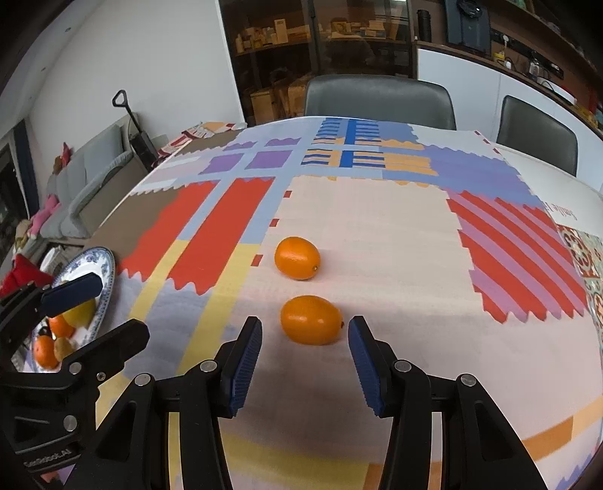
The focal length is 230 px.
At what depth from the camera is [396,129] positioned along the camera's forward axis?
386 millimetres

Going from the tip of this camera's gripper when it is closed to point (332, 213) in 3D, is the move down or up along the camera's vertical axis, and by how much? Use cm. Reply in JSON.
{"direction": "up", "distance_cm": 8.3}

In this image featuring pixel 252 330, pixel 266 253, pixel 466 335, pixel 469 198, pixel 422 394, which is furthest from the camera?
pixel 469 198

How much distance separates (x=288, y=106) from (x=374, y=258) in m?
1.185

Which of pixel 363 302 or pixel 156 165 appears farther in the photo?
pixel 156 165

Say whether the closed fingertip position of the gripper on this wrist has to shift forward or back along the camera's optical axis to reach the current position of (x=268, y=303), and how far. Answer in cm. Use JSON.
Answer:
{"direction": "forward", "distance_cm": 4.1}

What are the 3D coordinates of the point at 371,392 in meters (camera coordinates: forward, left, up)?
(0.074, -0.024, -0.049)

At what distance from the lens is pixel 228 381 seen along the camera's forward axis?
7.2 centimetres

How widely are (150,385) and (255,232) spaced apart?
17.9cm

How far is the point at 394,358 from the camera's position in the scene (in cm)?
8.2

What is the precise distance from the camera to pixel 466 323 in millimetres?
136

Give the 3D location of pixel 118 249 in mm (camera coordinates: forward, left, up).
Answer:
(244, 257, 14)

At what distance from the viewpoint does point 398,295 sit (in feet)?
0.526

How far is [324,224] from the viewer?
21.9 cm

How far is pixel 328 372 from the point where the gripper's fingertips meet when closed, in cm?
3.6

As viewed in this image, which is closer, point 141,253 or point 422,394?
point 422,394

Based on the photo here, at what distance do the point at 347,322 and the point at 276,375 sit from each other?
0.194 feet

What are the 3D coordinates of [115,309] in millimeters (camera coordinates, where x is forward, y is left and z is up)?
(180, 200, -52)

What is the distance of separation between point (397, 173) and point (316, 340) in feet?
0.787

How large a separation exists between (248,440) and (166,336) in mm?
106

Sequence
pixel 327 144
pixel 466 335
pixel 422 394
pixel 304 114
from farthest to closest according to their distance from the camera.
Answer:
pixel 304 114 > pixel 327 144 > pixel 466 335 > pixel 422 394

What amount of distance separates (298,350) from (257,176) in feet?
0.790

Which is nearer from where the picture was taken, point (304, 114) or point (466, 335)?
point (466, 335)

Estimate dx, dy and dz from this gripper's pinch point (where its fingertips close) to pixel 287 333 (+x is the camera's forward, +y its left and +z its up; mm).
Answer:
(8, 12, -9)

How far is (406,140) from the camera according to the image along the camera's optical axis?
0.344m

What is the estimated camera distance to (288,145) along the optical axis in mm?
363

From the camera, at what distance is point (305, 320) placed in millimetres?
130
